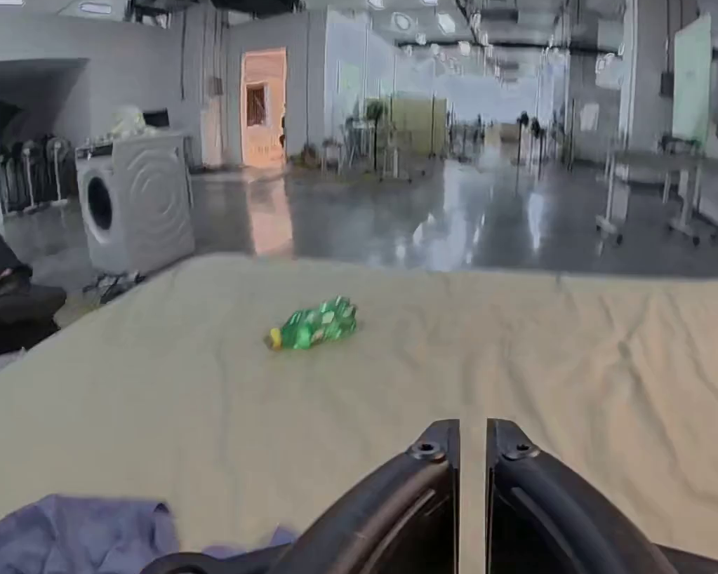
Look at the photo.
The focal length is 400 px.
the surface at (467, 245) z-depth = 275 cm
the surface at (390, 257) camera distance = 260 cm
depth to the surface at (614, 251) = 236 cm
depth of the surface at (540, 237) = 280 cm
the surface at (410, 396) or the surface at (499, 158) farther away = The surface at (499, 158)
est. distance the surface at (467, 245) to the surface at (499, 158) = 408 cm
depth to the surface at (218, 427) = 51 cm
Euclidean the surface at (410, 396)–the surface at (614, 251) = 250 cm
